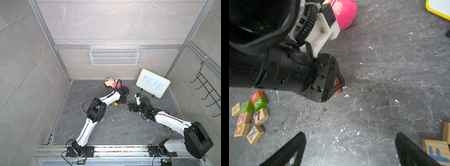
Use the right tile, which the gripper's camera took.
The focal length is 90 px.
Do we move right or left to line up with the green cube at <260, 102>?

left

After a 8 in push forward along its pointing axis, is the end effector still shy of the green cube at <260, 102>?

nope

